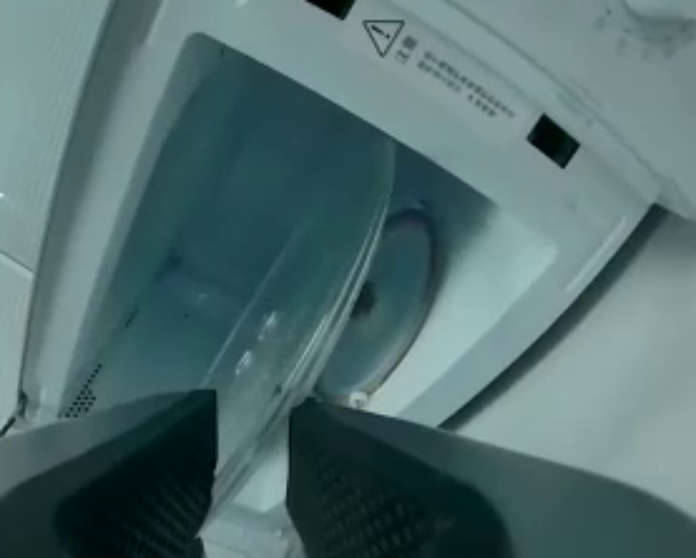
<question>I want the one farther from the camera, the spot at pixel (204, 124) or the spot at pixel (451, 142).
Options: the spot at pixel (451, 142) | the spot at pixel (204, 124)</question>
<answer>the spot at pixel (204, 124)</answer>
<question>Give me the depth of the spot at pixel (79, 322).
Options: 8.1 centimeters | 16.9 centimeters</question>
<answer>16.9 centimeters</answer>
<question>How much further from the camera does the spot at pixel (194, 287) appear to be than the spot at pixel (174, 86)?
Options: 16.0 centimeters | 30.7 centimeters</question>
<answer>30.7 centimeters</answer>
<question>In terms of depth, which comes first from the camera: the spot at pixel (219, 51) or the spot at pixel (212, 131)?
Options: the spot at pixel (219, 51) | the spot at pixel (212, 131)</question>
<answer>the spot at pixel (219, 51)</answer>
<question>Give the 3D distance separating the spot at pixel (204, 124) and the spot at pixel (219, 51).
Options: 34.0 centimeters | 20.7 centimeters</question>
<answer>20.7 centimeters</answer>
